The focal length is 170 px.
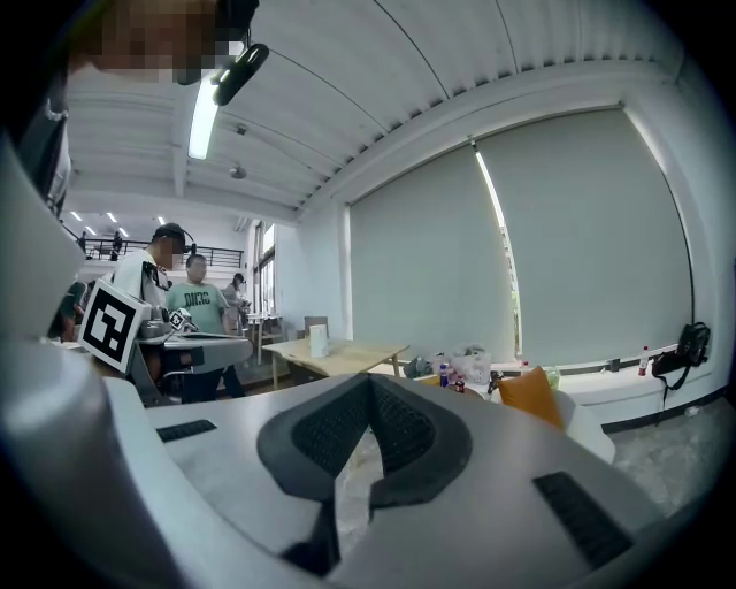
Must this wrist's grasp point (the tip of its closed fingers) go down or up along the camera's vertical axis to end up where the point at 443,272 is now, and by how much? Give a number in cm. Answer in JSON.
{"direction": "up", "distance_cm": 21.8}

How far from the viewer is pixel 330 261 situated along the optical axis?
2.324 metres

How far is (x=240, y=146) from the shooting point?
135.9 cm

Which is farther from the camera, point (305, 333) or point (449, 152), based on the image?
point (305, 333)

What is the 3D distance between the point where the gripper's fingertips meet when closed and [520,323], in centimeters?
152.6

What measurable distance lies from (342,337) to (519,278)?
6.416ft

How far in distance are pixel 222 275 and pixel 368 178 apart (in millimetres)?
7582

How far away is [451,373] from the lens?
126.5 cm

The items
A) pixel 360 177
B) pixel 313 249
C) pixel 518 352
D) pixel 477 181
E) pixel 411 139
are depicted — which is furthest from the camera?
pixel 313 249

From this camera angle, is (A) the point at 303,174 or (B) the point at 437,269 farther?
(A) the point at 303,174

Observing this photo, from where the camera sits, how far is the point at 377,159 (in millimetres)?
1711

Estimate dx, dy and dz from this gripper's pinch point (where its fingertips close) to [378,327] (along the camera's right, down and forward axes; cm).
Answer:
(10.4, 38.9, 192.9)

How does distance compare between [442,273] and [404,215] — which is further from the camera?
[404,215]

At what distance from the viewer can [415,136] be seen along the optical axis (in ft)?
4.561

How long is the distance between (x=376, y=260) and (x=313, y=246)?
1.186 m

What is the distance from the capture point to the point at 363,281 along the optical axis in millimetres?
2202

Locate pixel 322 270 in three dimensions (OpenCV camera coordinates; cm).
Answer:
(-69.2, -27.5, 245.1)

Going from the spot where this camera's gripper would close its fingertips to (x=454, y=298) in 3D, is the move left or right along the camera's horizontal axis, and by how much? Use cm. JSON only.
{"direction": "right", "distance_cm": 75.8}

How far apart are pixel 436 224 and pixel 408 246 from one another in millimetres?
358

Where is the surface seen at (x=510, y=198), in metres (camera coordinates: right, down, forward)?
(1.129, -0.743, 1.098)

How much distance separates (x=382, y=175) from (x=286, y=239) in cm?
245.0

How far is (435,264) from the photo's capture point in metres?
1.588

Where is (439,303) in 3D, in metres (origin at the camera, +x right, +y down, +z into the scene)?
(0.645, 0.123, 1.564)

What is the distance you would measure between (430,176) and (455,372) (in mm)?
1884

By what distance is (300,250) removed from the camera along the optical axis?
115.94 inches

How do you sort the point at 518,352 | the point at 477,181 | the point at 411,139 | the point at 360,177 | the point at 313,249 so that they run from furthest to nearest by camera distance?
the point at 313,249 → the point at 360,177 → the point at 411,139 → the point at 477,181 → the point at 518,352

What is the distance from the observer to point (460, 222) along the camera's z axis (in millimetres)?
1413
